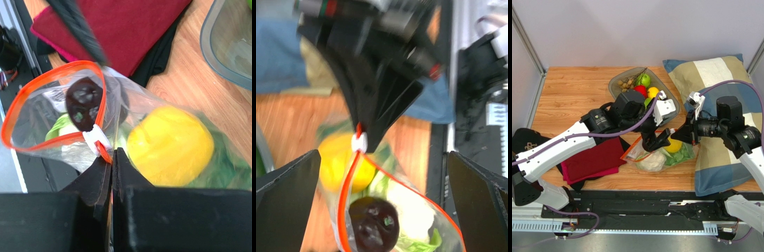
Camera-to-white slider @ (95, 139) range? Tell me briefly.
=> About 12.0 cm.
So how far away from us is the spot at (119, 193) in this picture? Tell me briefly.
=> The spot at (119, 193) sits about 7.4 cm away.
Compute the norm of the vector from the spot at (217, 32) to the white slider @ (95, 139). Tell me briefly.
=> roughly 30.7 cm
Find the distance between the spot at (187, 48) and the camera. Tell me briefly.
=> Somewhere near 40.9 cm.
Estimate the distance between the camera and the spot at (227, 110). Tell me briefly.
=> The camera is 36.5 cm from the spot at (227, 110).
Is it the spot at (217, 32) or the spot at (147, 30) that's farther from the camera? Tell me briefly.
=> The spot at (147, 30) is deeper.
